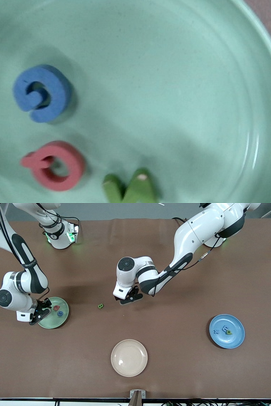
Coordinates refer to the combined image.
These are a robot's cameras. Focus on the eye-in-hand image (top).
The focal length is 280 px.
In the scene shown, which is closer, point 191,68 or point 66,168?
point 191,68

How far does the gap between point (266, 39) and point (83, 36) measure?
90 millimetres

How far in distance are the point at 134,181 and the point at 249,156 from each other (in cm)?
6.6

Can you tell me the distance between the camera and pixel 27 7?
14.6 cm

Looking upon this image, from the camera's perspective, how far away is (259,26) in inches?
4.59

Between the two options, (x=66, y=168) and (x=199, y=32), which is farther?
(x=66, y=168)

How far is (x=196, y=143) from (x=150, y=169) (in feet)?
0.105

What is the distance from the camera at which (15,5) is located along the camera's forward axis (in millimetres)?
144

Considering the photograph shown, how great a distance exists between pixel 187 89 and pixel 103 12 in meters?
0.060

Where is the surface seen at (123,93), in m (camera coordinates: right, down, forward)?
(-0.007, -0.004, 0.156)

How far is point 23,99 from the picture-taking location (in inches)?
6.10

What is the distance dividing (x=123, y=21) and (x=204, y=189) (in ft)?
0.351

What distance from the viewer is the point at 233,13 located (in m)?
0.122

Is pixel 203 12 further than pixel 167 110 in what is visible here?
No

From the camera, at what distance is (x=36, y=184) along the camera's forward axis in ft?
0.584

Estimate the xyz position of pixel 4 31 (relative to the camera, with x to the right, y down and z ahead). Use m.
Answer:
(-0.072, -0.038, 0.151)

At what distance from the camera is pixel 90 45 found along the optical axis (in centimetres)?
15.1

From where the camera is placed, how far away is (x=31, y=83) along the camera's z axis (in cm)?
15.4

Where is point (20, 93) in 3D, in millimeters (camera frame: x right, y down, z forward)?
(-65, -4, 155)

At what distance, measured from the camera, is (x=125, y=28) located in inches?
5.74

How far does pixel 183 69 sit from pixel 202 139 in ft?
0.137
